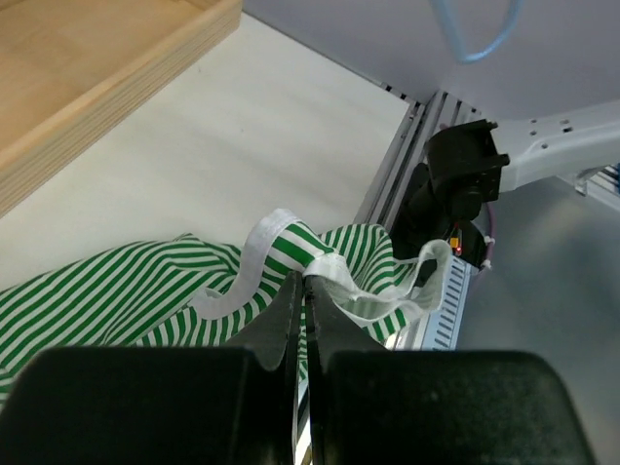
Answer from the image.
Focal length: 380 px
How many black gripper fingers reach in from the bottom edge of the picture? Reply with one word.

Two

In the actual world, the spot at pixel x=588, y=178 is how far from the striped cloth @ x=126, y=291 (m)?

roughly 0.747 m

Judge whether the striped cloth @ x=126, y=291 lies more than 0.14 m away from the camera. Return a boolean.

true

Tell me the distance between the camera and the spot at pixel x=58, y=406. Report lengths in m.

roughly 0.031 m

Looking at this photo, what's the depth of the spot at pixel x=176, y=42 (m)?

roughly 0.490 m

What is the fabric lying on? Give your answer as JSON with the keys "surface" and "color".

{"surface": "tabletop", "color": "white"}

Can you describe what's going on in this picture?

A black gripper is at a green and white striped piece of fabric with white trim, which is bunched up near the edge of a table. Part of a wooden tray or box is at the upper left, and a white and black robot arm comes in from the right.

